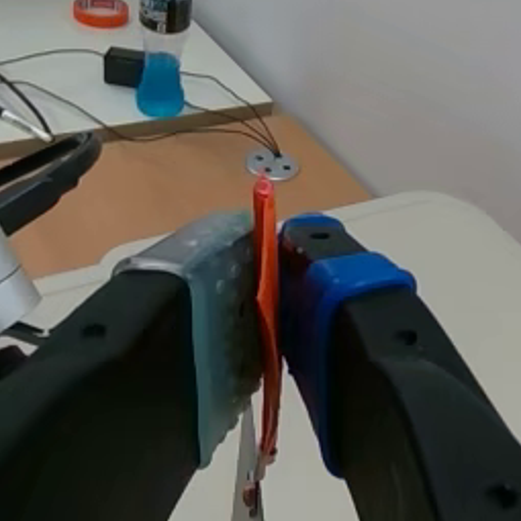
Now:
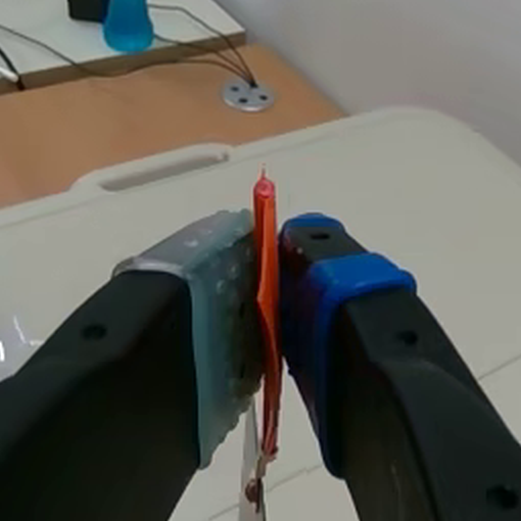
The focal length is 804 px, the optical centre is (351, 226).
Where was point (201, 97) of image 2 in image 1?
[227, 165]
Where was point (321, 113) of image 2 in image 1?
[350, 193]
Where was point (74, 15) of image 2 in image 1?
[109, 80]
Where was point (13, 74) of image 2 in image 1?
[47, 135]
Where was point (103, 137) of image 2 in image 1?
[130, 201]
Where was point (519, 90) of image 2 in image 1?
out of view
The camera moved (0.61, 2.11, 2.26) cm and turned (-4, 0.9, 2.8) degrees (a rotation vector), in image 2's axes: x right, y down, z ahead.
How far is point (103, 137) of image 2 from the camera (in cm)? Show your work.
In image 1: (130, 201)
Lens distortion: small
Corrected for the turn = (130, 201) rotated by (4, -0.9, -2.8) degrees = (113, 156)
Parallax in y = 156 - 137 = 19 px
Pixels from centre = 156 - 226 = -70 px
Depth = (focal length * move down - pixels from centre * move ahead) / parallax = (804 * 2.11 - (-70) * 2.26) / 19 = (1696.44 - (-158.2)) / 19 = 1854.64 / 19 = 97.6 cm
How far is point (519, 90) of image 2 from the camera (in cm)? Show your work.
In image 1: out of view, so can't triangulate
Depth ~ 82.5 cm
